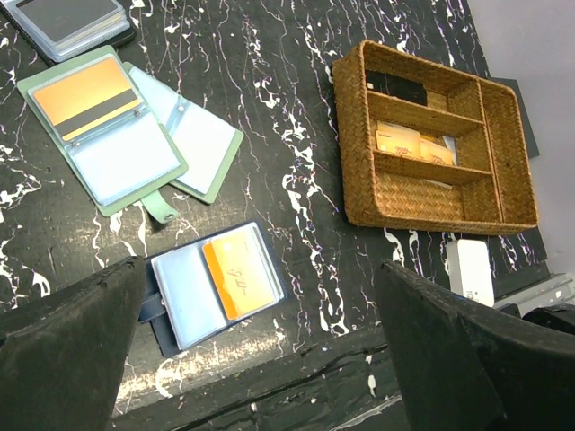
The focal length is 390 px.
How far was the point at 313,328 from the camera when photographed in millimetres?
477

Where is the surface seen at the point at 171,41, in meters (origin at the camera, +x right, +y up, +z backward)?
(-0.141, 0.211, -0.463)

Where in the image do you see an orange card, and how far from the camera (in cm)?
(243,274), 42.6 cm

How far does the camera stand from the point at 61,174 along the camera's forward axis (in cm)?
37.2

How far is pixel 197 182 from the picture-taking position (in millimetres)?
431

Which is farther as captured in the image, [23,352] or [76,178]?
[76,178]

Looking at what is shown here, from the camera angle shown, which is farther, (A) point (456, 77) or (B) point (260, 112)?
(A) point (456, 77)

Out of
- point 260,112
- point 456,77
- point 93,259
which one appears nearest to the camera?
point 93,259

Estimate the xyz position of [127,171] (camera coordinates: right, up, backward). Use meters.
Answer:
(-0.165, 0.046, -0.390)

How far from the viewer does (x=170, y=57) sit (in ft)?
1.50

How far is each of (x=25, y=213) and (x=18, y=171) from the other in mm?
42

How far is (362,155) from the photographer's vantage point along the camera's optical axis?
50.8 centimetres

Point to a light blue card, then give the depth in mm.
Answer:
[181,294], 382 mm

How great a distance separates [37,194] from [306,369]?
351 millimetres

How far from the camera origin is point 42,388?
7.8cm

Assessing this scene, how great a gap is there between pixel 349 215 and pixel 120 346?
42.9 cm

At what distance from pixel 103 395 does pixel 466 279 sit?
1.943 feet

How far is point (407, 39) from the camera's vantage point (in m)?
0.69

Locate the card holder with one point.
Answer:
[216, 285]

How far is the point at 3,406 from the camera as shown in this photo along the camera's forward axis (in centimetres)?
6.6
